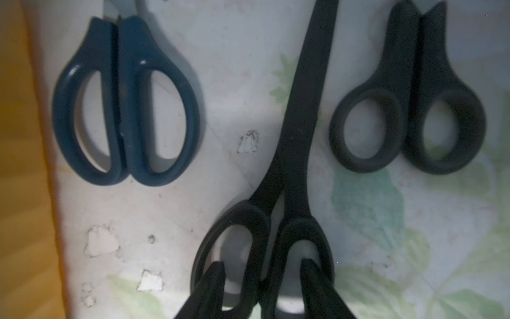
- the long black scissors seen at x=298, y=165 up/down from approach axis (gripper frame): 0.05 m up
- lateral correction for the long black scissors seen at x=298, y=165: 0.02 m right
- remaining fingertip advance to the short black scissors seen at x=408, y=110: 0.02 m
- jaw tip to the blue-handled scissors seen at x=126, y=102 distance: 0.10 m
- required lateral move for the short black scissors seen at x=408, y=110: right
